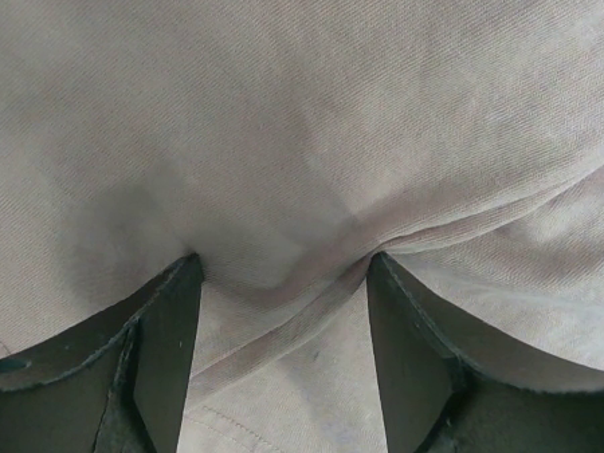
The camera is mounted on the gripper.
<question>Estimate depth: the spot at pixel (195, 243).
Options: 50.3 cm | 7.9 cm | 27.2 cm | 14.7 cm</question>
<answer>14.7 cm</answer>
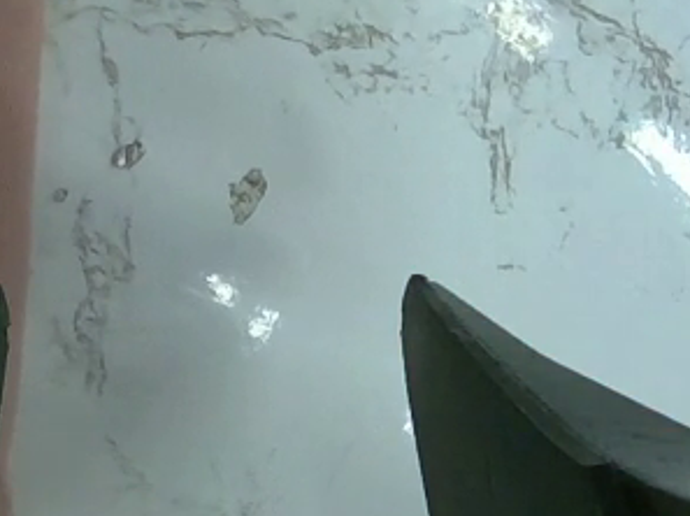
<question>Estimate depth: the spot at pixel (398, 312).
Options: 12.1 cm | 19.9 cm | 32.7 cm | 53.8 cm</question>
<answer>19.9 cm</answer>
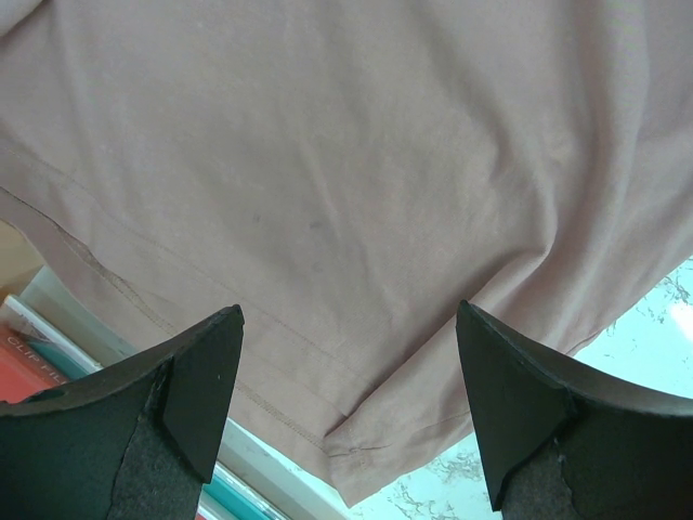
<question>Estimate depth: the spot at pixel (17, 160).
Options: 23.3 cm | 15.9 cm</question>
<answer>23.3 cm</answer>
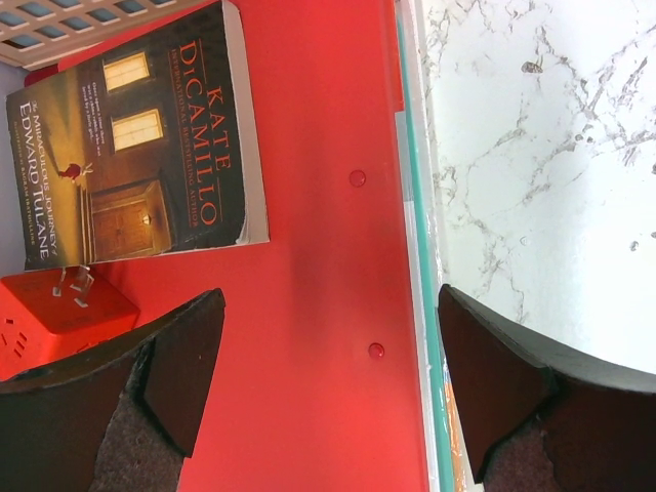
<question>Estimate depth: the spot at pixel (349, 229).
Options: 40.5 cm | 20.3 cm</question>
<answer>20.3 cm</answer>
